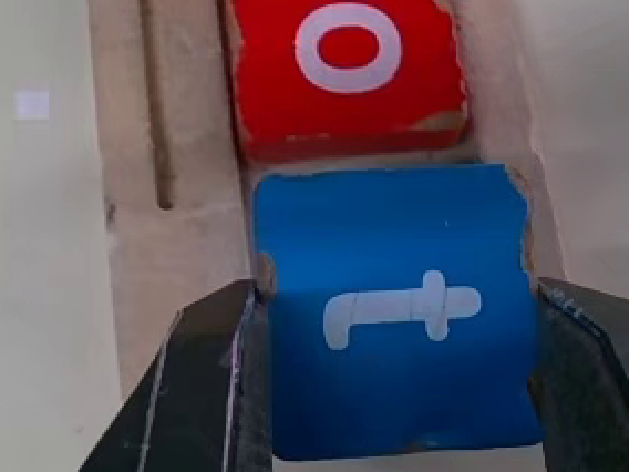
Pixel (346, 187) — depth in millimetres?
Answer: It's about 103mm away.
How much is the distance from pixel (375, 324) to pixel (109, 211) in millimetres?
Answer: Best guess: 45mm.
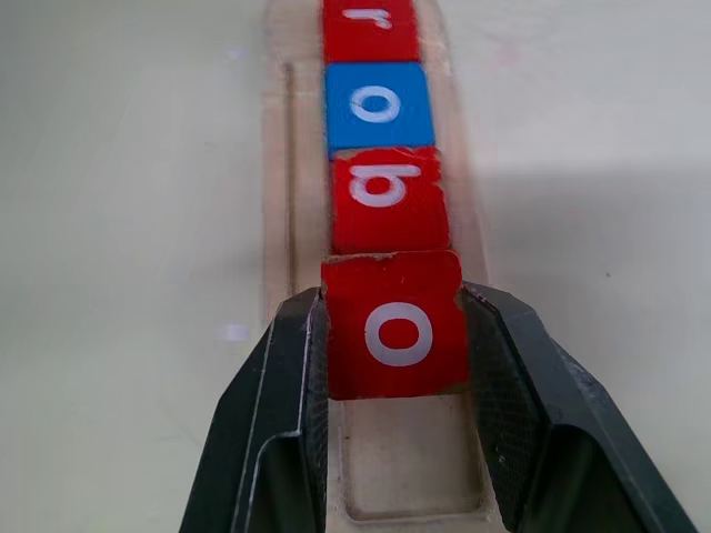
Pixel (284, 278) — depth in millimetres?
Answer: It's about 115mm away.
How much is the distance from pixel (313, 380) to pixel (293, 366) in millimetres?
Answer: Best guess: 4mm.
